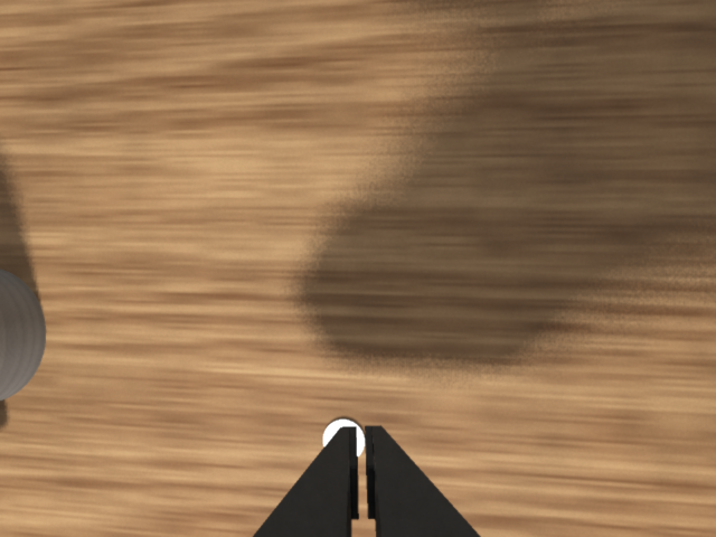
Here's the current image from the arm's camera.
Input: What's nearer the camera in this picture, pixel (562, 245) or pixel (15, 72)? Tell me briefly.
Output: Pixel (562, 245) is nearer the lens.
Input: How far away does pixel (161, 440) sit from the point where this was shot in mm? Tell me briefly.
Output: I'd estimate 191 mm.
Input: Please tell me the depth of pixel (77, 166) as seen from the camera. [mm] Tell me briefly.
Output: Somewhere near 199 mm.
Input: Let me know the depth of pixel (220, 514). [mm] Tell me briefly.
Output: Maybe 187 mm.
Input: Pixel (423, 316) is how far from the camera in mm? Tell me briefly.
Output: It's 180 mm away.
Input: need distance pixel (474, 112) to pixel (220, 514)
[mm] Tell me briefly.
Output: That's roughly 224 mm.
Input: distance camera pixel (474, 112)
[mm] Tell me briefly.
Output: Approximately 180 mm.
